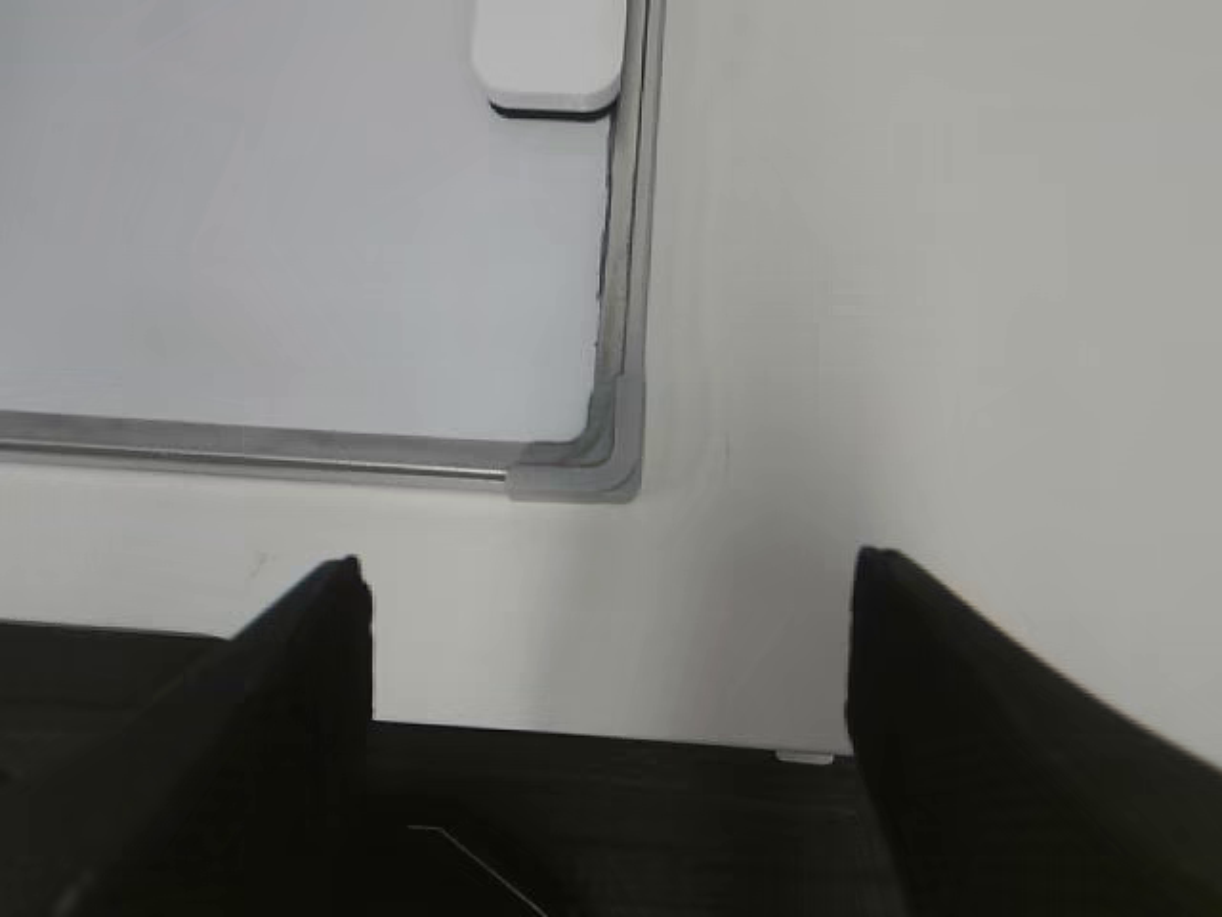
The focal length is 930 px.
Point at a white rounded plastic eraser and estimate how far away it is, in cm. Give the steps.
Pixel: (548, 56)
Edges: (472, 57), (623, 57)
Size in pixels = 623 - 472 = 151 px
True size ≈ 6.2 cm
Depth = focal length × true size / size in pixels = 930 × 6.2 / 151 = 38.2 cm
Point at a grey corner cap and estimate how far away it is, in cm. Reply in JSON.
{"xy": [592, 469], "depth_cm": 32.9}
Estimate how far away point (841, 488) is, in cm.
34.0
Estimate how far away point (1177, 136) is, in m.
0.391
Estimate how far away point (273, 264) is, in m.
0.371
